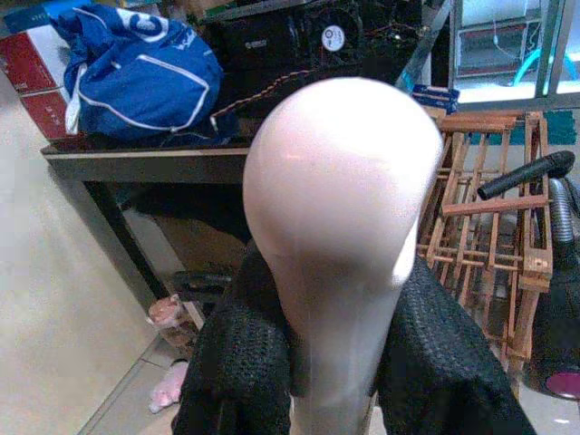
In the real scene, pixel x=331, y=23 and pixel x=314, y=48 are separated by 6.0 cm, point to point.
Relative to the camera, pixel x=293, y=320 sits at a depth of 6.3 cm.
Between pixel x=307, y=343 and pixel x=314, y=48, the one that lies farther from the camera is pixel x=314, y=48.
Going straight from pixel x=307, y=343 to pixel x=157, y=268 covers 110.2 cm.
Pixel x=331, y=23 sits 72.7 cm from the camera.
